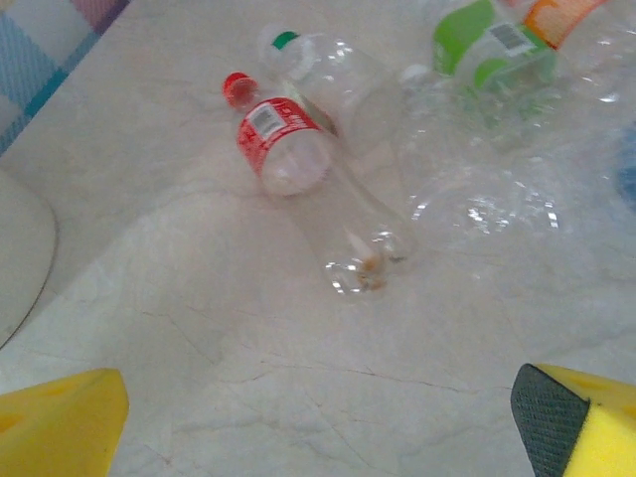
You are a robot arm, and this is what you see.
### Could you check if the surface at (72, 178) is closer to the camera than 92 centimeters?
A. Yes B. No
A

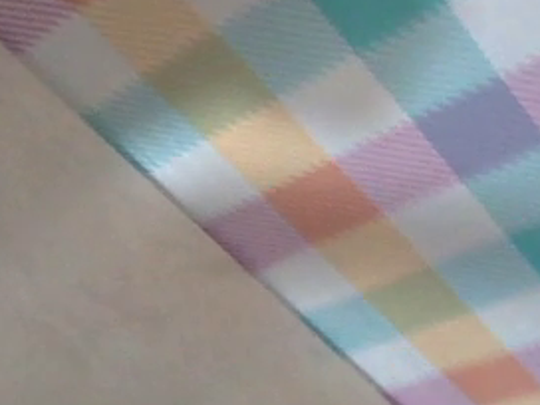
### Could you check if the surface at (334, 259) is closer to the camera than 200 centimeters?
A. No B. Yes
B

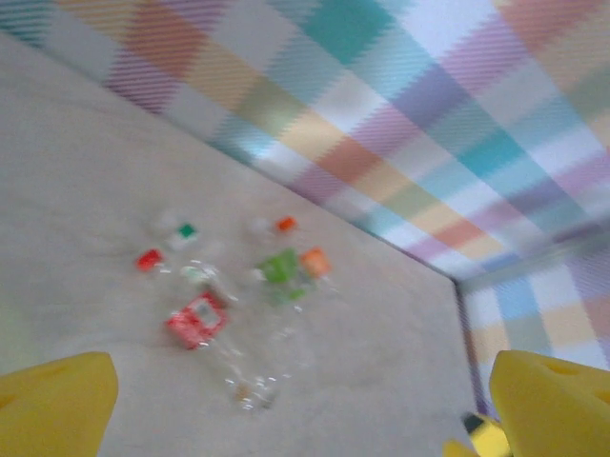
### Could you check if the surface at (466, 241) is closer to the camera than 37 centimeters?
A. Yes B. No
B

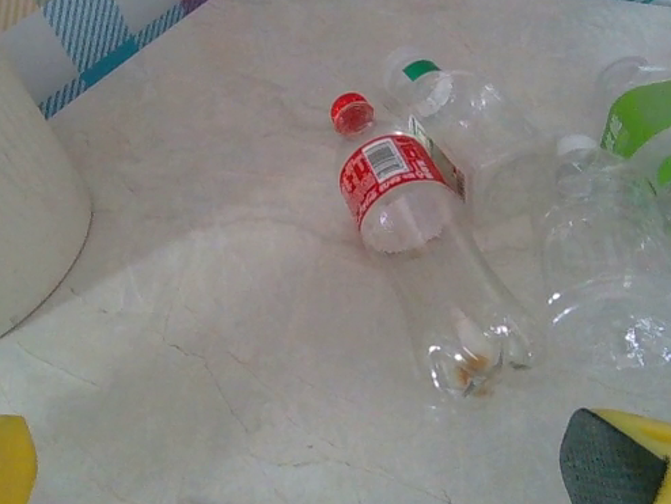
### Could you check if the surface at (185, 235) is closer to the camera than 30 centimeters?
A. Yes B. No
B

